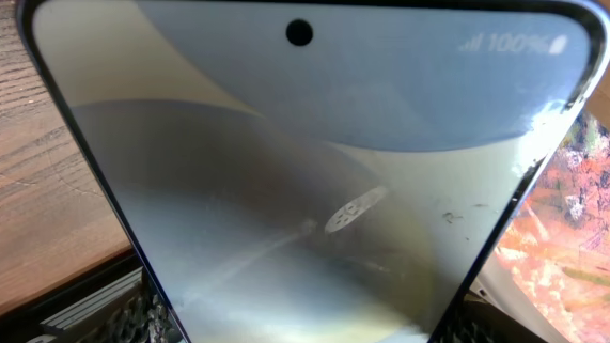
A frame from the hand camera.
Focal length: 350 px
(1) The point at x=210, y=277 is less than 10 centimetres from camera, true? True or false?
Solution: True
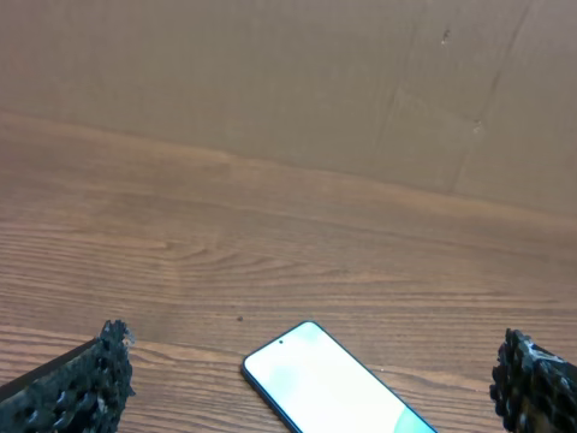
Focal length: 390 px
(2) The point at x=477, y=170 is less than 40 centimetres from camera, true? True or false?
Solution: False
